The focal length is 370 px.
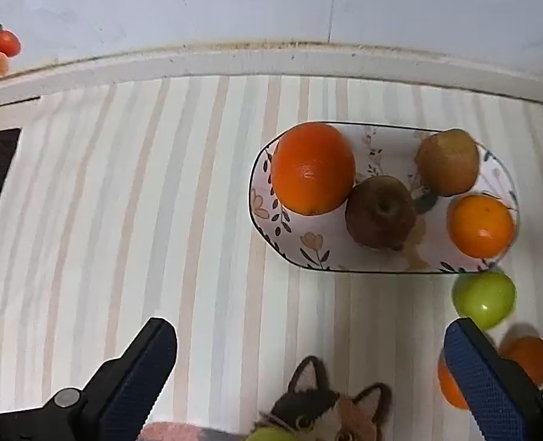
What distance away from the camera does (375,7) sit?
1.095 feet

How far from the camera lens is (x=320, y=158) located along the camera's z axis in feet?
0.97

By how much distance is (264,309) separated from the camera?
332 mm

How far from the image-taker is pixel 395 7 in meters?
0.33

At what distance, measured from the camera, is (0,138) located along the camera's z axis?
1.439 feet

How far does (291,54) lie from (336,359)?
33.5 centimetres

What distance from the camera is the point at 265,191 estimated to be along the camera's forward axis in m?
0.35

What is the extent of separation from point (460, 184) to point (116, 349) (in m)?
0.37

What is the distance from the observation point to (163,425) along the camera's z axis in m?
0.30

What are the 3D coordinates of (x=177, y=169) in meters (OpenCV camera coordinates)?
(-0.104, -0.056, 0.394)

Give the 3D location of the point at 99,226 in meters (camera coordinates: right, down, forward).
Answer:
(-0.191, 0.006, 0.375)

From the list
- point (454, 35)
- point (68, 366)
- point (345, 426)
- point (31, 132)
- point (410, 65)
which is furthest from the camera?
point (31, 132)

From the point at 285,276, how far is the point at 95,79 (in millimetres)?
373

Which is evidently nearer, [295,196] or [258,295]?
[295,196]

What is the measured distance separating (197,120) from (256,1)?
0.503 ft

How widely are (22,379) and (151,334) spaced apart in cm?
36.3

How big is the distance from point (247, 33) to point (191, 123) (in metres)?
0.12

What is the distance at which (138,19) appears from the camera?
364mm

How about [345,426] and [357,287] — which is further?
[357,287]

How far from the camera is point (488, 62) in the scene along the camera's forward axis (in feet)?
1.23

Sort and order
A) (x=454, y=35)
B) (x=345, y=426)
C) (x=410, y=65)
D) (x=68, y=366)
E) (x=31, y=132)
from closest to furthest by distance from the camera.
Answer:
(x=345, y=426), (x=68, y=366), (x=454, y=35), (x=410, y=65), (x=31, y=132)

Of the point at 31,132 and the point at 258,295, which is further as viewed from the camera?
the point at 31,132

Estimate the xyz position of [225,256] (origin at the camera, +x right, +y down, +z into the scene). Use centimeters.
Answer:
(-4.5, 3.5, 35.4)
